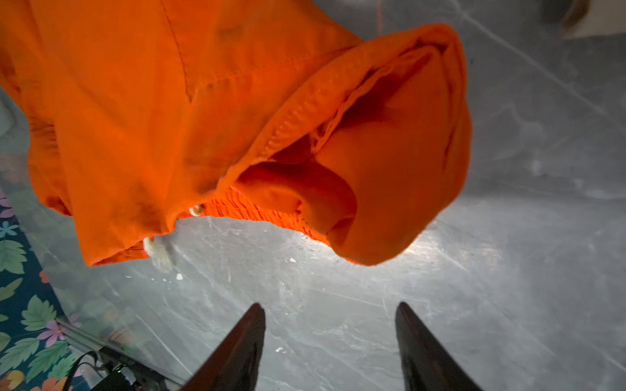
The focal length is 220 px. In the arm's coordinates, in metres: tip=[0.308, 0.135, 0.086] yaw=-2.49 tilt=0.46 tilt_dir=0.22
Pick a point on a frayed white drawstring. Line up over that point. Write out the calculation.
Frayed white drawstring: pixel (159, 253)
Spot straight below the gripper: (365, 237)
Offset right in the image ≈ -0.246 m
Offset up in the image ≈ -0.067 m
Image right, in the arm's axes = (cos(yaw), sin(yaw)) = (cos(-2.49), sin(-2.49)) = (-0.795, -0.606)
Image up, in the arm's axes = (-sin(yaw), cos(yaw)) = (0.606, -0.795)
Move = offset right × image right + offset up × image up = -0.246 × (-0.795, -0.606) + (-0.067) × (0.606, -0.795) = (0.155, 0.202) m
New position = tip + move = (0.308, 0.135) + (0.155, 0.202) = (0.463, 0.337) m
Length of the move = √(0.155² + 0.202²) = 0.255 m
Lined up before moving (within 0.02 m)? 0.255 ≥ 0.02, so no
